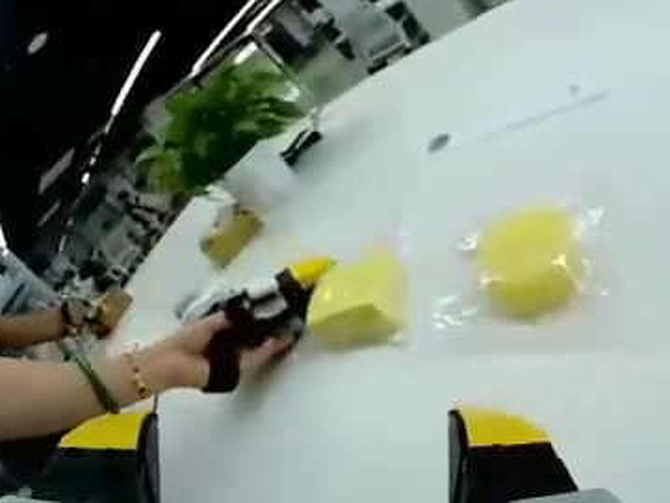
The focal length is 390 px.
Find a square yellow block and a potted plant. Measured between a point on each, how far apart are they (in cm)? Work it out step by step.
Square yellow block: at (355, 310), depth ≈ 34.1 cm
Potted plant: at (238, 110), depth ≈ 76.9 cm
Gap across the image ≈ 37.8 cm
Depth gap = 76.9 − 34.1 = 42.8 cm
Distance = √(gap across the image² + depth gap²) = √(37.8² + 42.8²) = 57.1 cm
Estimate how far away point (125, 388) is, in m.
0.335
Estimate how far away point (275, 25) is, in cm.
503.4
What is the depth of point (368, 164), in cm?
65.2
